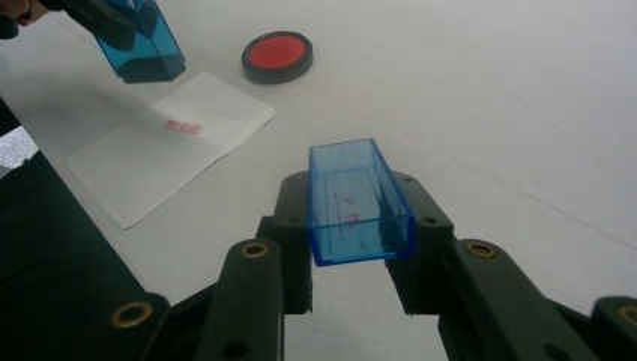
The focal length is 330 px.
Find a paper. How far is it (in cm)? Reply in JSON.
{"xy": [134, 169], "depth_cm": 25.8}
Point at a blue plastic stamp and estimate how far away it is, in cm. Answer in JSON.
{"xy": [359, 212], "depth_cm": 8.4}
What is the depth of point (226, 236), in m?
0.214
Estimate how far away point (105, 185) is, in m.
0.251
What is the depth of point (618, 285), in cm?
17.1
